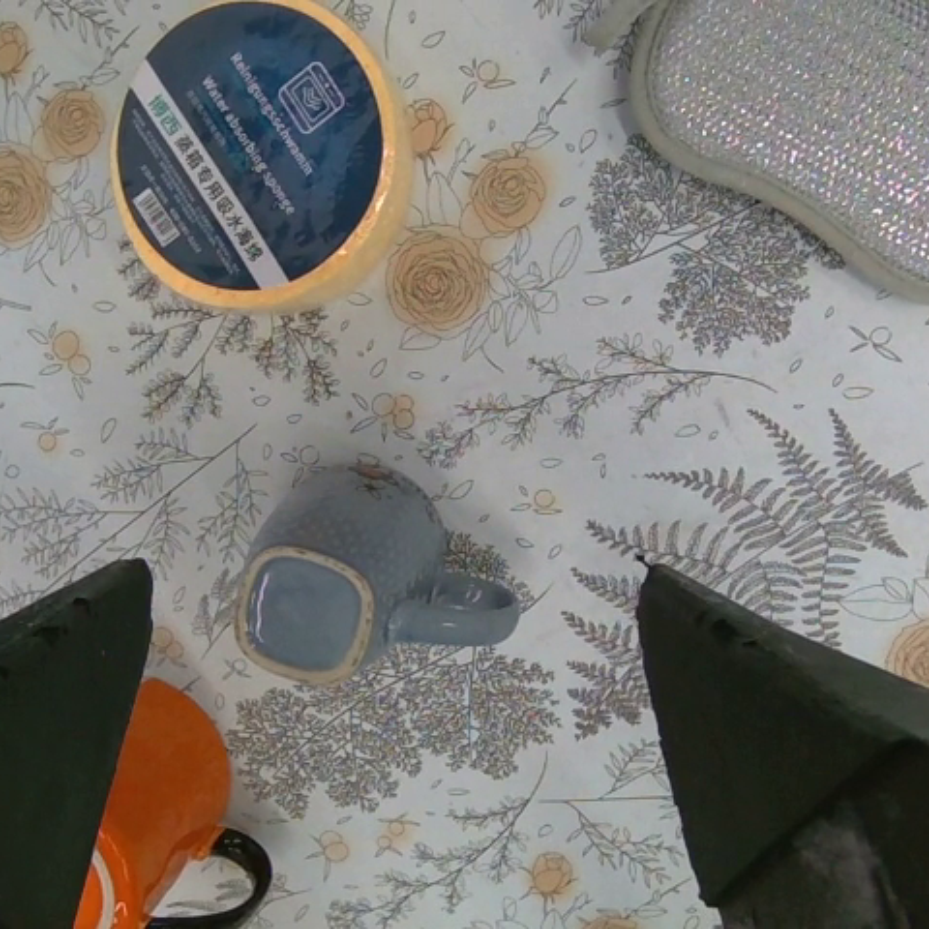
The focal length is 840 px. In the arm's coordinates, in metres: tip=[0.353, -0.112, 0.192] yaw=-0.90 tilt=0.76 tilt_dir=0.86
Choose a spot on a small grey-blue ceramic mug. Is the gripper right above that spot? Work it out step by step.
Small grey-blue ceramic mug: pixel (341, 573)
Spot straight below the gripper: (474, 462)
Error right in the image ~ -0.032 m
Error up in the image ~ -0.024 m
Image right, in the arm's axes = (cos(yaw), sin(yaw)) = (cos(-0.90), sin(-0.90)) = (0.622, -0.783)
Image up, in the arm's axes = (-sin(yaw), cos(yaw)) = (0.783, 0.622)
Move = error right * image right + error up * image up = -0.032 * (0.622, -0.783) + (-0.024) * (0.783, 0.622) = (-0.039, 0.010) m
Goal = tip + move = (0.353, -0.112) + (-0.039, 0.010) = (0.314, -0.102) m
Distance to move = sqrt((-0.039)**2 + 0.010**2) = 0.040 m
Lined up (within 0.02 m)? 0.040 >= 0.02, so no
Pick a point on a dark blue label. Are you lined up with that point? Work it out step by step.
Dark blue label: pixel (258, 151)
Spot straight below the gripper: (474, 462)
Error right in the image ~ -0.072 m
Error up in the image ~ 0.109 m
Image right, in the arm's axes = (cos(yaw), sin(yaw)) = (cos(-0.90), sin(-0.90)) = (0.622, -0.783)
Image up, in the arm's axes = (-sin(yaw), cos(yaw)) = (0.783, 0.622)
Move = error right * image right + error up * image up = -0.072 * (0.622, -0.783) + 0.109 * (0.783, 0.622) = (0.041, 0.124) m
Goal = tip + move = (0.353, -0.112) + (0.041, 0.124) = (0.394, 0.012) m
Distance to move = sqrt(0.041**2 + 0.124**2) = 0.131 m
Lined up (within 0.02 m)? 0.131 >= 0.02, so no
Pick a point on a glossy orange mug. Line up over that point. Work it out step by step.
Glossy orange mug: pixel (157, 804)
Spot straight below the gripper: (474, 462)
Error right in the image ~ -0.112 m
Error up in the image ~ -0.127 m
Image right, in the arm's axes = (cos(yaw), sin(yaw)) = (cos(-0.90), sin(-0.90)) = (0.622, -0.783)
Image up, in the arm's axes = (-sin(yaw), cos(yaw)) = (0.783, 0.622)
Move = error right * image right + error up * image up = -0.112 * (0.622, -0.783) + (-0.127) * (0.783, 0.622) = (-0.169, 0.009) m
Goal = tip + move = (0.353, -0.112) + (-0.169, 0.009) = (0.184, -0.103) m
Distance to move = sqrt((-0.169)**2 + 0.009**2) = 0.169 m
Lined up already (within 0.02 m)? 0.169 >= 0.02, so no
